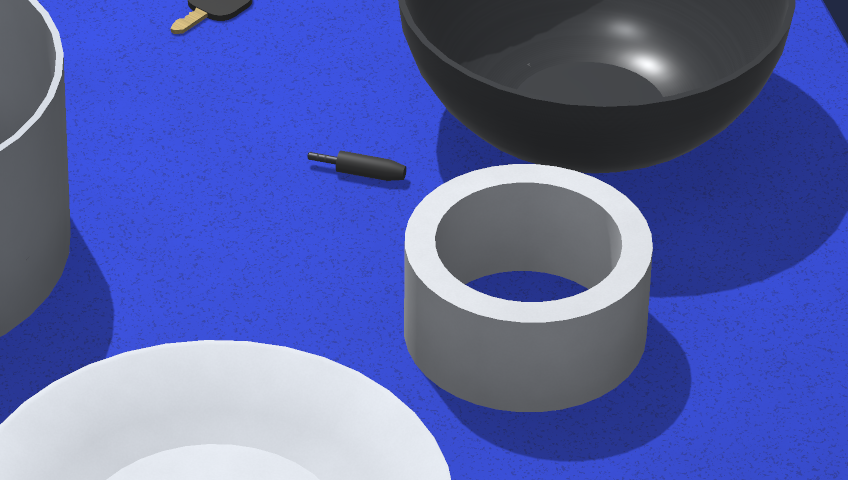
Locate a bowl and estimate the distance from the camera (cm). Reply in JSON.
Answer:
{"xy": [596, 70], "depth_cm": 151.0}

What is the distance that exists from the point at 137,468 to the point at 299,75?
0.27 m

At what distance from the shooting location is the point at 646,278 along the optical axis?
1338mm

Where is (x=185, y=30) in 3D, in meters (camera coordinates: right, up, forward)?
(-0.110, 0.097, 1.535)

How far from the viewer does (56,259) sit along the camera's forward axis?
4.562 ft

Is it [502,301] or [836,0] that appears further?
[836,0]

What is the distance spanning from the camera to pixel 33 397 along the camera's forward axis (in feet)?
4.29

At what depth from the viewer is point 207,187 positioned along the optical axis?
1.45m

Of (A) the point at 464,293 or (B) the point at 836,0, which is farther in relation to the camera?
(B) the point at 836,0

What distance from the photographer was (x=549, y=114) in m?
1.39

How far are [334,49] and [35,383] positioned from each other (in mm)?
258

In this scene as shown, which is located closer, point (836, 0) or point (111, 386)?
point (111, 386)

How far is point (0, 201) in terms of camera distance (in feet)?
4.36

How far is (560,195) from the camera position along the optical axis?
4.519ft

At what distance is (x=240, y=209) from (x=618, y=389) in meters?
0.20

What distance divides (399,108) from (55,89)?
0.20 meters

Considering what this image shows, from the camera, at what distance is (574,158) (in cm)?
141.1

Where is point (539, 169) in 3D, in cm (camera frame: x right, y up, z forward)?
(4.8, 2.9, 138.3)
